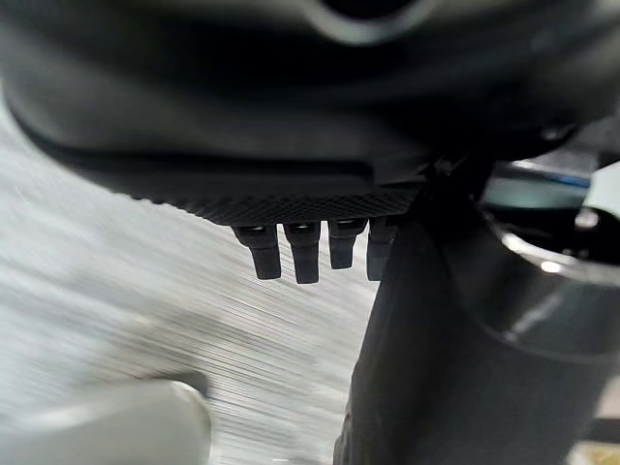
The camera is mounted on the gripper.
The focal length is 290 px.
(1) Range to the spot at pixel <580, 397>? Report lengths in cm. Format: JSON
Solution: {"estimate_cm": 5.4}
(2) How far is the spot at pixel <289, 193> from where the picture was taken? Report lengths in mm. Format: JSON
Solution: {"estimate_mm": 68}
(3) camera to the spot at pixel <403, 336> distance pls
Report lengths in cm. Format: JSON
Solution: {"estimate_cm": 6.7}
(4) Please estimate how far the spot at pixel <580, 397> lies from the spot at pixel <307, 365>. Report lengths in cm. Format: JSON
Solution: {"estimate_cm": 62.9}
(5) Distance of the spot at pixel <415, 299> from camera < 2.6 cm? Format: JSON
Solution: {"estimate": false}
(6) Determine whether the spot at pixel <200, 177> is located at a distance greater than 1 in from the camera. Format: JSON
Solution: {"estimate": true}
